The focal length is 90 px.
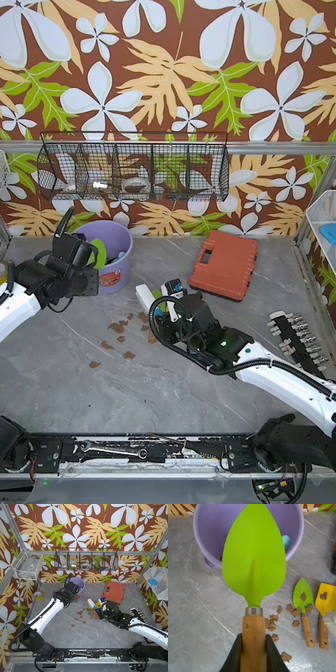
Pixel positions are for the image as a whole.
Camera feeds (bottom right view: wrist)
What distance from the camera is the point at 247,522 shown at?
90 millimetres

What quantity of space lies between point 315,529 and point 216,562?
0.427m

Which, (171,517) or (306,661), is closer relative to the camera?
(306,661)

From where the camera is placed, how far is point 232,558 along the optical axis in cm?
9.2

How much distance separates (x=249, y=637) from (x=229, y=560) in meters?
0.068

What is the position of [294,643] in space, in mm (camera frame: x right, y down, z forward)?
(135, 166, 299)

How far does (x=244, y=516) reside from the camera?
8.9 centimetres

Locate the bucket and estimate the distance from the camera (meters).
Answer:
(209, 530), 0.201 meters

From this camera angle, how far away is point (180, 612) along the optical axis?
0.318 m

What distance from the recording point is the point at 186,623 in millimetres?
311

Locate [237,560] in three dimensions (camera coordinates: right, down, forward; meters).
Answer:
(-0.014, -0.026, 0.093)

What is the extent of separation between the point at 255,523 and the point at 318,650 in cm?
37.9

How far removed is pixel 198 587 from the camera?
0.333 m

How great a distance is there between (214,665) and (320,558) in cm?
49.9

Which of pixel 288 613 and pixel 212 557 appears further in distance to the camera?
pixel 288 613

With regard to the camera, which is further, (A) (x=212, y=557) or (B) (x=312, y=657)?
(B) (x=312, y=657)

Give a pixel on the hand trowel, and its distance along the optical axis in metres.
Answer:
[254,559], 0.095 metres

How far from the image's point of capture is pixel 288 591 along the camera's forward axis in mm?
331

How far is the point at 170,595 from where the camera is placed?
12.91 inches
